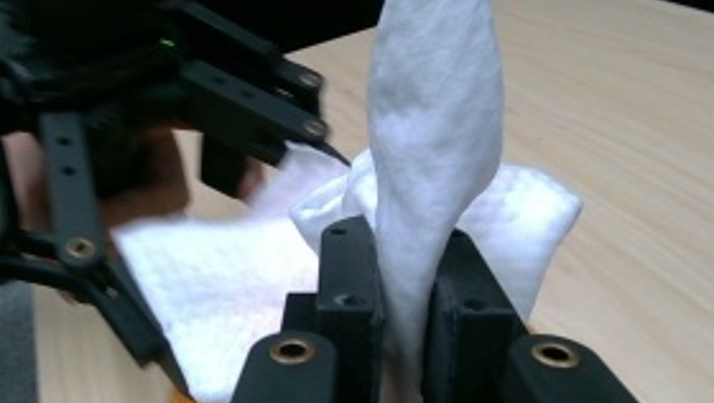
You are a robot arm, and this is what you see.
the spot at pixel (483, 1) depth from viewpoint ... 7.4 cm
distance the white wipe at (427, 133) to the spot at pixel (483, 1) ... 1.8 cm
line length the spot at pixel (350, 118) to the spot at pixel (575, 286) ... 22.3 cm
camera range to the white wipe at (427, 133) ... 7.8 cm
